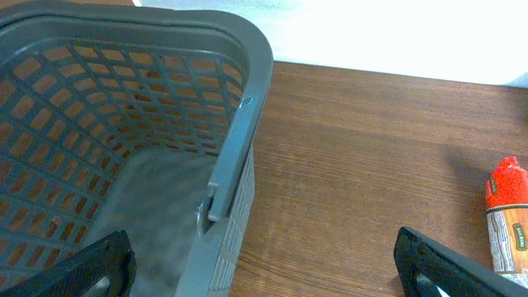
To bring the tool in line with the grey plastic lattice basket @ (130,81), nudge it left.
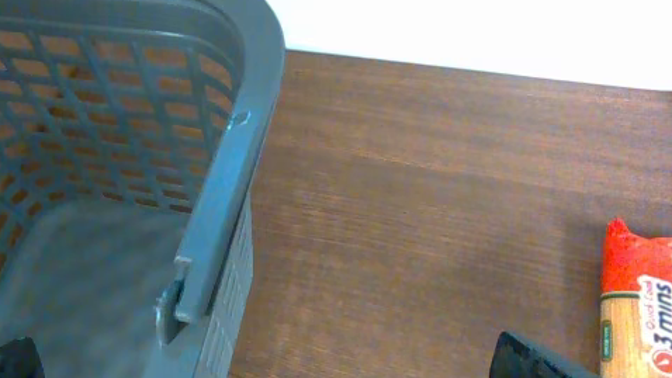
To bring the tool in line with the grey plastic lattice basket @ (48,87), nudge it left.
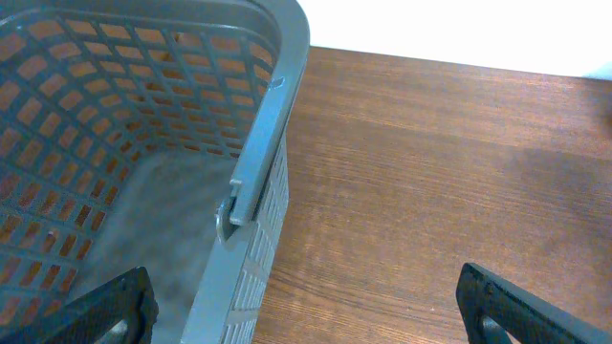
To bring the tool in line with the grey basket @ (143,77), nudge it left.
